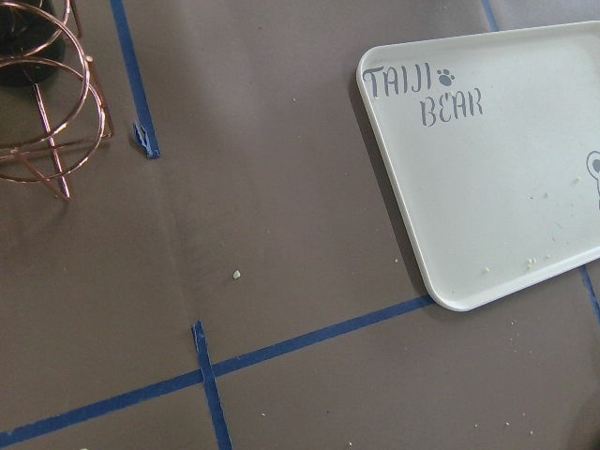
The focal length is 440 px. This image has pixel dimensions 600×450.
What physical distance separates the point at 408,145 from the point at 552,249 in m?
0.191

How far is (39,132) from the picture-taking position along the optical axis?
1.099 feet

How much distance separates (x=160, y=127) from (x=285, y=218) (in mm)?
129

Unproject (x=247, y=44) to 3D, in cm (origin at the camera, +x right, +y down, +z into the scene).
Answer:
(-4.9, -16.9, 40.2)

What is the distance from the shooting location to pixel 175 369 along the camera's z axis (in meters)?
0.331

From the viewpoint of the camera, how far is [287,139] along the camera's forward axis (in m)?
0.395

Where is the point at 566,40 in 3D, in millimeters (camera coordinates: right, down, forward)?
(323, -227, 526)

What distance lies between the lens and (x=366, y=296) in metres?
0.387

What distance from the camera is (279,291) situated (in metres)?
0.365

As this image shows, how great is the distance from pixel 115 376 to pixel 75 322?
0.049 m

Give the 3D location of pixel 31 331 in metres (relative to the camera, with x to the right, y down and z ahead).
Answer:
(-0.191, 0.074, 0.308)

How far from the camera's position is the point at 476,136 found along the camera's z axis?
457 mm

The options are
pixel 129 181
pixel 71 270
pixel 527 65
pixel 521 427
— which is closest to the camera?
pixel 71 270

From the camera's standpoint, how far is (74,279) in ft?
1.058

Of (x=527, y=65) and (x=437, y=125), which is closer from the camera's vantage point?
(x=437, y=125)

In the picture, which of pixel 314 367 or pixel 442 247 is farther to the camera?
pixel 442 247

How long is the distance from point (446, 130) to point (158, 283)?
31.5 cm

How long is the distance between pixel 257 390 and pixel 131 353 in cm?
10.0

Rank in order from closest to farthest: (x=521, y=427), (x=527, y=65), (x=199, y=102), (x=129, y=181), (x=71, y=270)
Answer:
1. (x=71, y=270)
2. (x=129, y=181)
3. (x=199, y=102)
4. (x=521, y=427)
5. (x=527, y=65)

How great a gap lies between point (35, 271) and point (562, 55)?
595mm

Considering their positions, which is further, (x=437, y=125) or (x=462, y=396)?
(x=437, y=125)

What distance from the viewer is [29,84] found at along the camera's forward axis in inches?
13.24

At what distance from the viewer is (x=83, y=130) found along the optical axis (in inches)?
13.56
